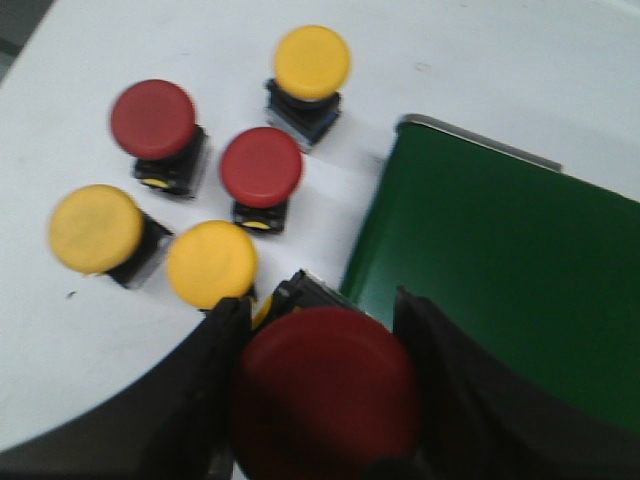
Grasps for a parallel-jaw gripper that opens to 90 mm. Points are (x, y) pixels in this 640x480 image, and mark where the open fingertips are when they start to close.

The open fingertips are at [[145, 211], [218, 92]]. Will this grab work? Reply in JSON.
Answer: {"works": false, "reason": "blocked"}

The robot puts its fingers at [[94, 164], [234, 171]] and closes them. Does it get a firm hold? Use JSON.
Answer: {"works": false, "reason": "blocked"}

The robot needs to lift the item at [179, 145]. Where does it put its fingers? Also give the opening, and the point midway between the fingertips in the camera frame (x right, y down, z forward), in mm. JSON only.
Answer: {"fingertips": [[109, 171], [220, 115]], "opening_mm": 62, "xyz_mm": [-79, -38, 252]}

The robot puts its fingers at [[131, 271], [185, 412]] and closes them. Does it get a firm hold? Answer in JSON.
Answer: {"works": false, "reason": "finger_hits_object"}

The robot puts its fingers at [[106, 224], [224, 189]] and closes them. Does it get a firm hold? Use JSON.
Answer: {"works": false, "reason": "finger_hits_object"}

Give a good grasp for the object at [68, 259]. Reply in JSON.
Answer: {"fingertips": [[85, 178], [136, 309]]}

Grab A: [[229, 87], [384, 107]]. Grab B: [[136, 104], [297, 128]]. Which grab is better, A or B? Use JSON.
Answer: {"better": "A", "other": "finger_hits_object"}

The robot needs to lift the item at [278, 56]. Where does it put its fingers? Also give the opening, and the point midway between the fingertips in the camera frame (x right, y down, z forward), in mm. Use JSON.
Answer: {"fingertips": [[253, 81], [362, 97]], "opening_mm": 59, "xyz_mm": [-7, -69, 265]}

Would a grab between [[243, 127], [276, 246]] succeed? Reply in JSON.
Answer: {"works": true}

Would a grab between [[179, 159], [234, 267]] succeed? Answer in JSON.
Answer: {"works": false, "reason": "slips"}

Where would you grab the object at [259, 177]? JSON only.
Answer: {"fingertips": [[202, 189], [322, 179]]}

